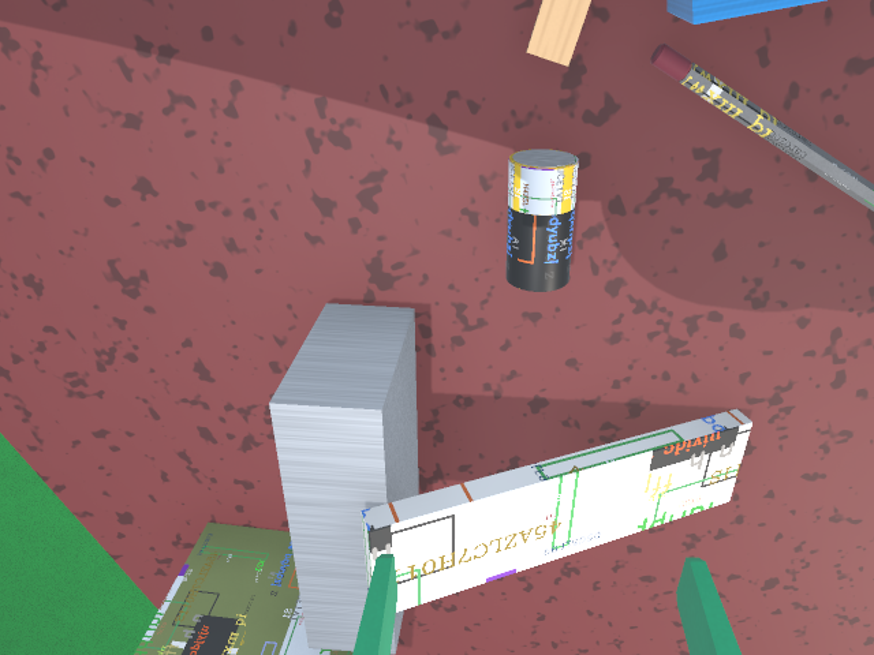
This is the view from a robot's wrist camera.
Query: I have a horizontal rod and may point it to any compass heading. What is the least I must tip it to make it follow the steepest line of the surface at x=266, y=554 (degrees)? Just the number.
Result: 90
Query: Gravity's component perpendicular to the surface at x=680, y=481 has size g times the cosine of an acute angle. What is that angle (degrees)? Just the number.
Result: 26
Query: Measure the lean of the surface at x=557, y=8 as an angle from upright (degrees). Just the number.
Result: 90
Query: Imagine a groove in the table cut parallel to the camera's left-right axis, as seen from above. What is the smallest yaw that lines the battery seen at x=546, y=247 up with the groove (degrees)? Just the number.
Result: 88
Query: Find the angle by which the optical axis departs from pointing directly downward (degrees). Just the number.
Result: 31
